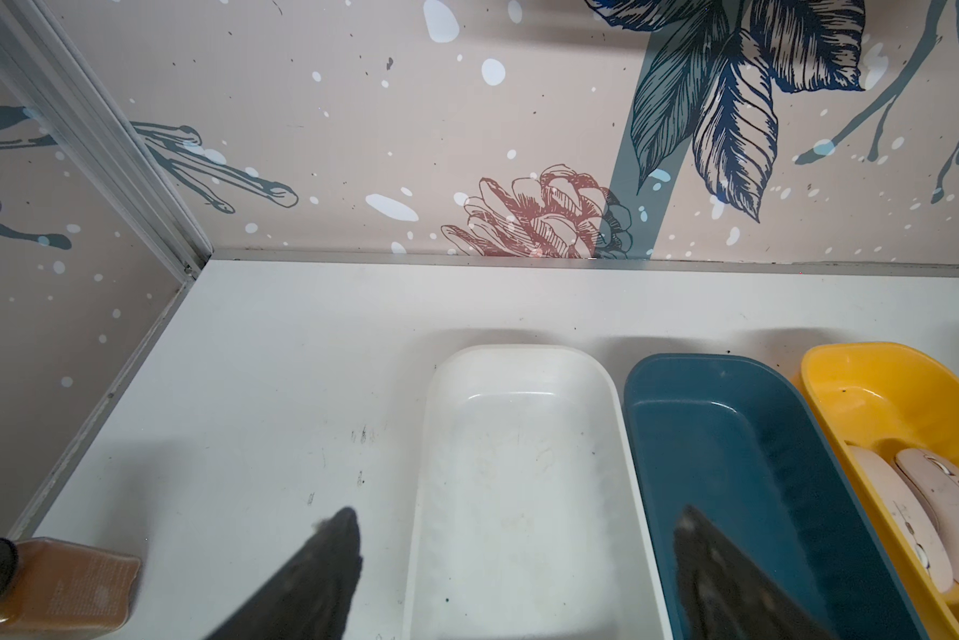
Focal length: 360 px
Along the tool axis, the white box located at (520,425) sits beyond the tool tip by 21.0cm.
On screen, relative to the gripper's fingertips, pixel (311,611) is lower.
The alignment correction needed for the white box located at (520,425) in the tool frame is 0.6cm right and 16.2cm down.
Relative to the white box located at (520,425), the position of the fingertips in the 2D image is lower.
